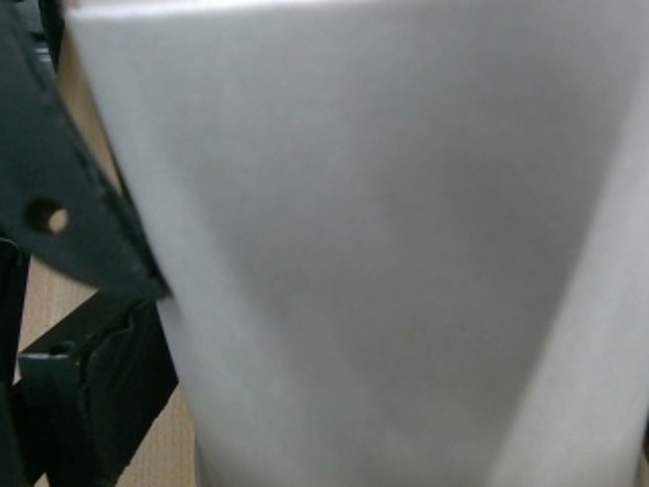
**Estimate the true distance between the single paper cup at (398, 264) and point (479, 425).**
around 0.025 metres

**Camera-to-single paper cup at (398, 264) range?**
around 0.049 metres

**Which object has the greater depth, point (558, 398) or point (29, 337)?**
point (29, 337)

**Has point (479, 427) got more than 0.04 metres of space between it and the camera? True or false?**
true

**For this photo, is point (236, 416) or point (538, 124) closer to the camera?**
point (538, 124)

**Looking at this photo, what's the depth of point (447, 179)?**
around 0.044 metres

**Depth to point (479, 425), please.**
around 0.056 metres

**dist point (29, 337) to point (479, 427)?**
around 0.163 metres

